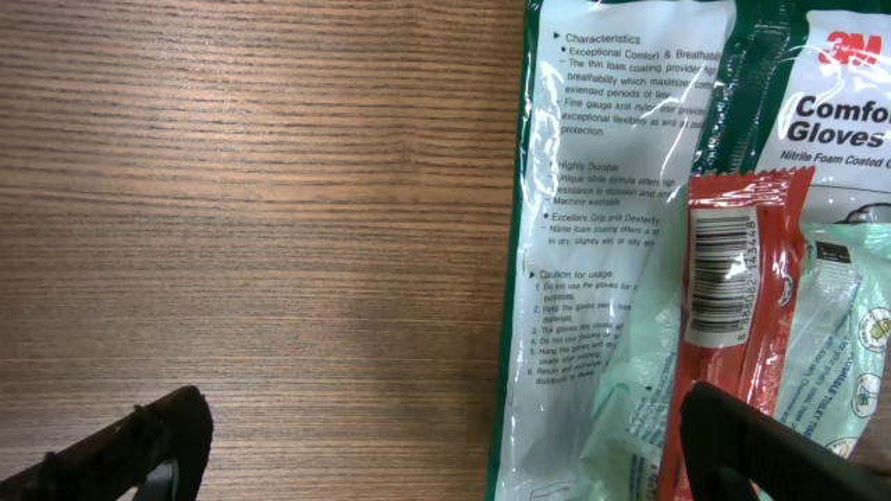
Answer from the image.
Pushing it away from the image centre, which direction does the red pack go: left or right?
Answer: Right.
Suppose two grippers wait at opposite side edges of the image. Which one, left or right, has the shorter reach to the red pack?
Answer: Right.
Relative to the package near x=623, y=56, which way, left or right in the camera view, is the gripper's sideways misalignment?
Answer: Left.
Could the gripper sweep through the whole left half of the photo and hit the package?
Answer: No.
